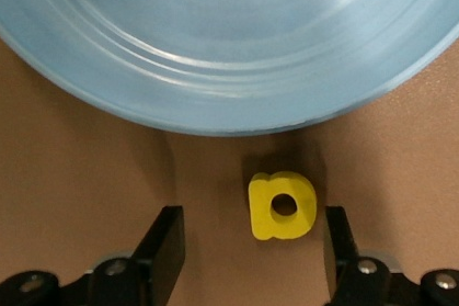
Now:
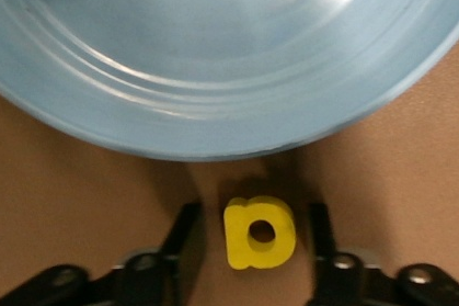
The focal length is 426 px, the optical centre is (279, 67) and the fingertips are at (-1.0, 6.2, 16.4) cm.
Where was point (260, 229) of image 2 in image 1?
[282, 203]
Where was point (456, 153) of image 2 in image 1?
out of view
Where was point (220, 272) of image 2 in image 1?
[244, 243]
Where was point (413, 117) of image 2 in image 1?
[429, 96]
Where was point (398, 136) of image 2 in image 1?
[414, 114]
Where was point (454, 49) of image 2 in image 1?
out of view
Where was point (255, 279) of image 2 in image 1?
[277, 249]
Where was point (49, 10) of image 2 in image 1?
out of view
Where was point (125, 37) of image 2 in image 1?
[153, 20]
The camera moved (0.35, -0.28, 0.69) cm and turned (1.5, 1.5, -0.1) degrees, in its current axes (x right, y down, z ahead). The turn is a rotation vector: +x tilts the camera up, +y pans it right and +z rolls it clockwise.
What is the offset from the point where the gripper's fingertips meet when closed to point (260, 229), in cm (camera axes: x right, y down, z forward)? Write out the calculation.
In image 1: (282, 203)
Lens distortion: small
Corrected for the turn = (282, 203) rotated by (-1.5, -1.5, 0.1) degrees = (271, 215)
Disparity in y = 215 - 229 = -14 px
Pixels from centre = 215 - 67 = 148 px
Depth = (focal length × move down - pixels from centre × move ahead) / disparity = (426 × (-0.28) - 148 × 0.69) / (-14) = (-119.28 - 102.12) / (-14) = -221.4 / (-14) = 15.8 cm
Right of the camera = (x - centre x) × depth / focal length = (260 - 279) × 15.8 / 426 = -0.7 cm
Down from the camera = (y - centre y) × depth / focal length = (229 - 67) × 15.8 / 426 = 6.0 cm
Offset = (right, down, depth) - fingertips = (-0.7, 6.0, 15.8) - (-1.0, 6.2, 16.4) = (0.3, -0.2, -0.6) cm
Would the fingertips close on that exact spot? yes
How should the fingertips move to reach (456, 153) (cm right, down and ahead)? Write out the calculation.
In image 1: out of view, so can't triangulate
Depth ≈ 15.2 cm
Right of the camera = (x - centre x) × depth / focal length = (456 - 279) × 15.2 / 426 = 6.3 cm
Down from the camera = (y - centre y) × depth / focal length = (153 - 67) × 15.2 / 426 = 3.1 cm
Offset = (right, down, depth) - fingertips = (6.3, 3.1, 15.2) - (-1.0, 6.2, 16.4) = (7.3, -3.1, -1.2) cm
Would the fingertips close on that exact spot? no
